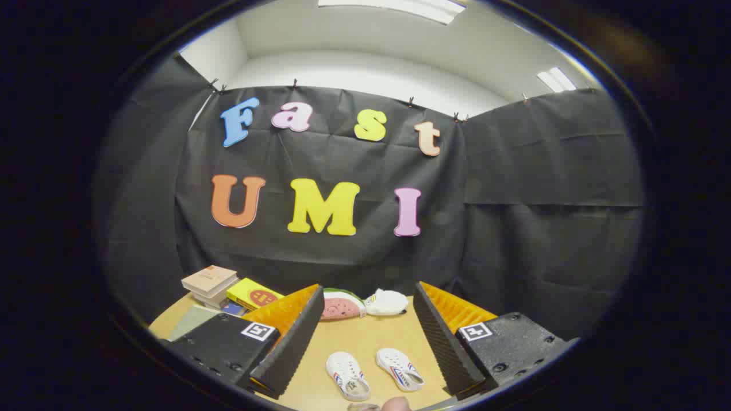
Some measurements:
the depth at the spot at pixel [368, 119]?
1036 millimeters
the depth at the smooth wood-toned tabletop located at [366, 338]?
481 millimeters
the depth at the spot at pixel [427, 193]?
1049 millimeters
